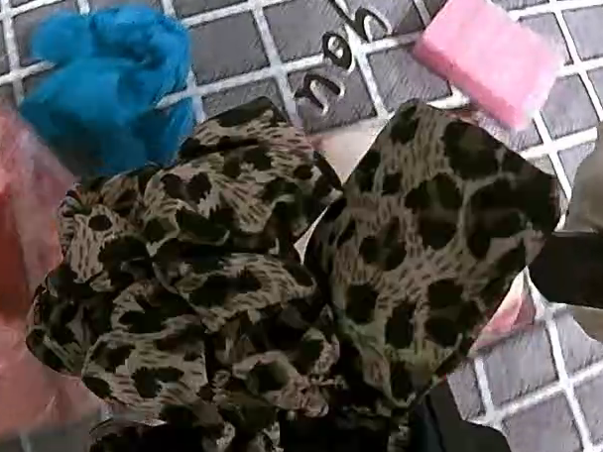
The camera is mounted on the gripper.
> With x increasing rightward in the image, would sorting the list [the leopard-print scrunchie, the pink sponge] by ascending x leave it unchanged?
yes
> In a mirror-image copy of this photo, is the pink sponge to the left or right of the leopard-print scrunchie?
left
